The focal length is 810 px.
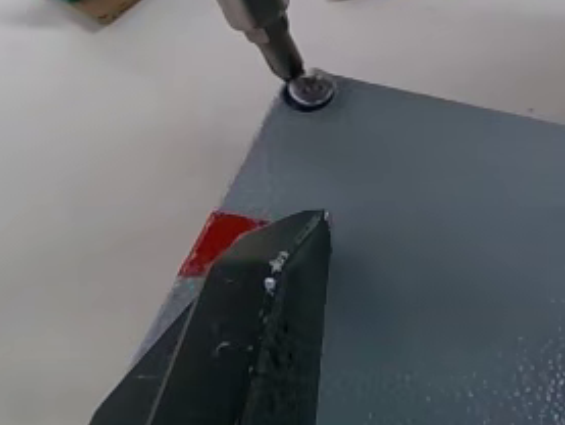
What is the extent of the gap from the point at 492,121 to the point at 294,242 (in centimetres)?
3.7

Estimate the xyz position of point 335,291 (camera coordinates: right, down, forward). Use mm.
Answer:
(7, 10, 101)

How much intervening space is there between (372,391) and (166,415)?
0.04m

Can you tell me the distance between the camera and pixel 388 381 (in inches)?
3.71

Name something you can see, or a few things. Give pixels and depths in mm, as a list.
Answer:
- screw [309, 90]: 114 mm
- lid [500, 299]: 96 mm

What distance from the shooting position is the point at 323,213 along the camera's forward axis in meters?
0.10

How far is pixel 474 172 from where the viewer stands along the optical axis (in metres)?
0.10

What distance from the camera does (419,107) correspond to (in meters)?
0.11

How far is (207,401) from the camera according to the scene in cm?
6.5

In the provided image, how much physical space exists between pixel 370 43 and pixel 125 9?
0.222 ft

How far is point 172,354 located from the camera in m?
0.07

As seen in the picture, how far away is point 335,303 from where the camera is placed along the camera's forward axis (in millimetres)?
100

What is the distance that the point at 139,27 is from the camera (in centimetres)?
21.9

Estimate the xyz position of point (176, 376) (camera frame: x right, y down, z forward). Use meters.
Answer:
(-0.008, 0.013, 0.068)
